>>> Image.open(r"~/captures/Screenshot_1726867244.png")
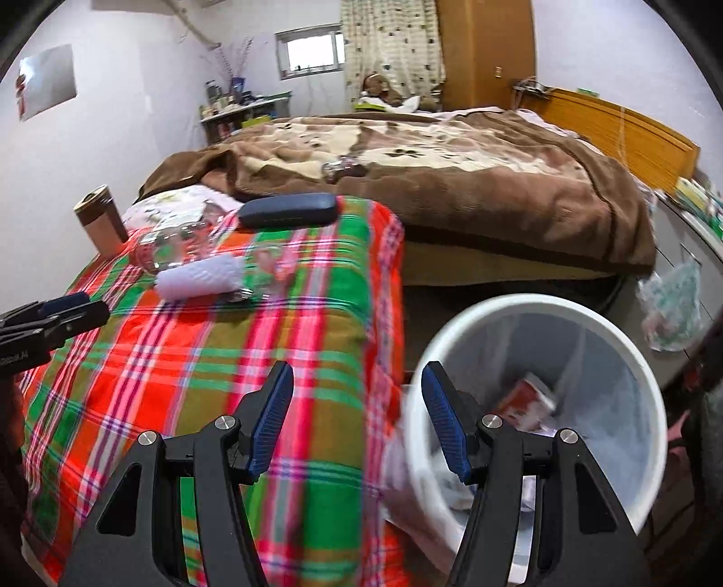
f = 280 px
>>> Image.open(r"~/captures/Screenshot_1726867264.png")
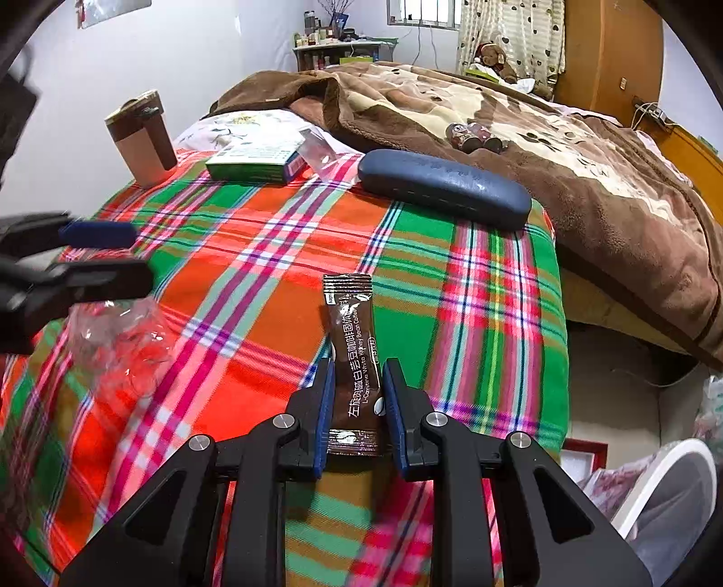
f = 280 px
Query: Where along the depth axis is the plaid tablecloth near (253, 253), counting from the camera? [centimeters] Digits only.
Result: 18
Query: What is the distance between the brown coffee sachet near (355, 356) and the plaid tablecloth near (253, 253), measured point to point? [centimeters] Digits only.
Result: 11
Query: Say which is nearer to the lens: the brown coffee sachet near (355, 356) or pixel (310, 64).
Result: brown coffee sachet near (355, 356)
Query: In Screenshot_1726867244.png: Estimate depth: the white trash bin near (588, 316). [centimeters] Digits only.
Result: 19
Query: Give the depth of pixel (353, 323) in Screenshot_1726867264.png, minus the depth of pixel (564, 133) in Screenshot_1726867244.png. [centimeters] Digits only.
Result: -78
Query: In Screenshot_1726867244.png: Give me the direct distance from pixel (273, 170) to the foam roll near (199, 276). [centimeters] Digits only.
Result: 58
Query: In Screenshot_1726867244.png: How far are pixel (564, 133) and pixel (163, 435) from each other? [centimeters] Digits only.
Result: 171
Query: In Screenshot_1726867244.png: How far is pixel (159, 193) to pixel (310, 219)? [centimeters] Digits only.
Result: 71
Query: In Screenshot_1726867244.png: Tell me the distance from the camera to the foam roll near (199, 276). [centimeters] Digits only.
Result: 23
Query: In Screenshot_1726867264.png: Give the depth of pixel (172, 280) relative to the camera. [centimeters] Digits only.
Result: 17
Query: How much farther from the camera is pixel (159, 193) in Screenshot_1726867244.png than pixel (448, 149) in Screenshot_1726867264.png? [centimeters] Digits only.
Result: 25
